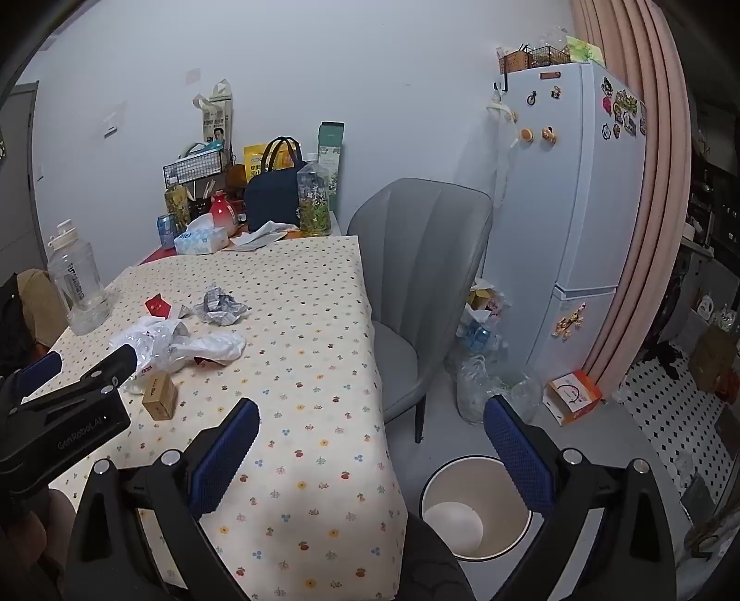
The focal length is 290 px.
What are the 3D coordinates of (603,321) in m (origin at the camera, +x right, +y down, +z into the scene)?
(1.102, 0.018, 1.003)

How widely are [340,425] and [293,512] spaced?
3.83 inches

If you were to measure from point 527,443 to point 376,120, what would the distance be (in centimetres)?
118.4

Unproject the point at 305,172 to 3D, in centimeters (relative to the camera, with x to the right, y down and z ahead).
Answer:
(-16.6, -37.2, 65.1)

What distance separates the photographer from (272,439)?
23.8 centimetres

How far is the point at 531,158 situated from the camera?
0.835 meters

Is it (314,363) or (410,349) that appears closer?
(314,363)

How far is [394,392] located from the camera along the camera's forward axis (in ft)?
2.208

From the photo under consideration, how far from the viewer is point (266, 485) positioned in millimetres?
197

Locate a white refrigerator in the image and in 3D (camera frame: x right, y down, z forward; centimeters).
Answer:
[569,208], at (66.9, -36.6, 73.0)

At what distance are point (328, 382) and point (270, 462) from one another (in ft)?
0.369

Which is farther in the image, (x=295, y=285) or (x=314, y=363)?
(x=295, y=285)

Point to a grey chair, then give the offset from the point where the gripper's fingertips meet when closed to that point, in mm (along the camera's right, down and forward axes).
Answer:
(416, 287), offset (129, -120, 654)

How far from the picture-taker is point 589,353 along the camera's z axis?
1107mm

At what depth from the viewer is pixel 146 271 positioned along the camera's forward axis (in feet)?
1.923

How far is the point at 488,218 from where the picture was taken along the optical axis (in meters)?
0.575

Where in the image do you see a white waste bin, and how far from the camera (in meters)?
(476, 508), 0.592 meters

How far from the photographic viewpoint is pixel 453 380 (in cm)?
127.5

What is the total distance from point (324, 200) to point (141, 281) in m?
0.527

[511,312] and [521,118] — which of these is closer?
[521,118]
